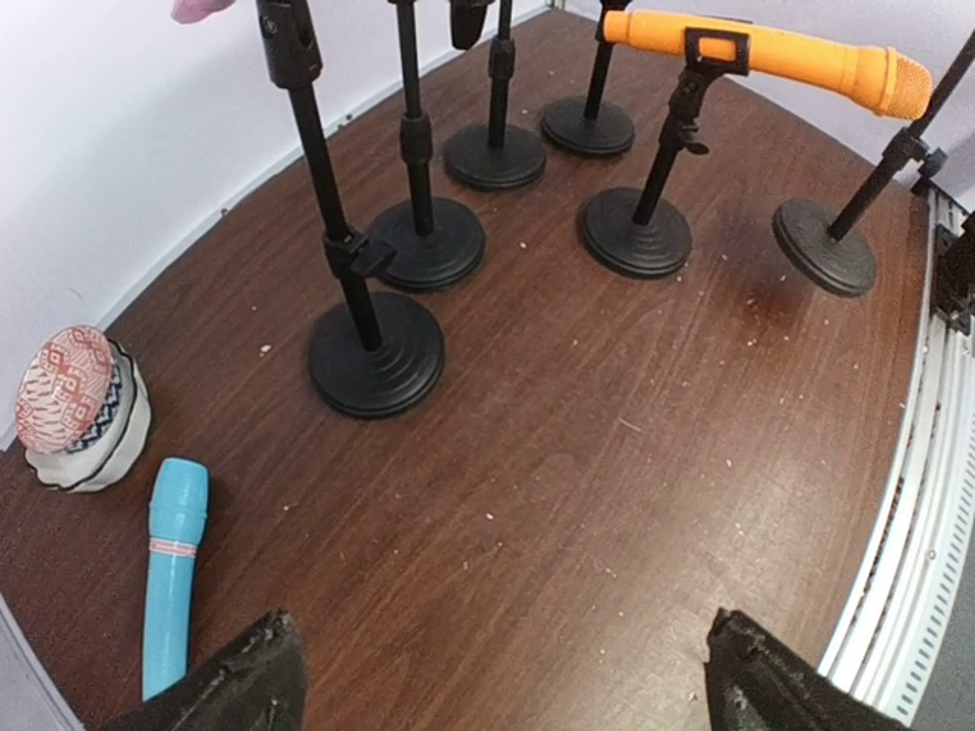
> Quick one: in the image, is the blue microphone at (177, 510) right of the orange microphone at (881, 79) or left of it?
left
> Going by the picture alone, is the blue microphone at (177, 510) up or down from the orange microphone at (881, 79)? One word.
down
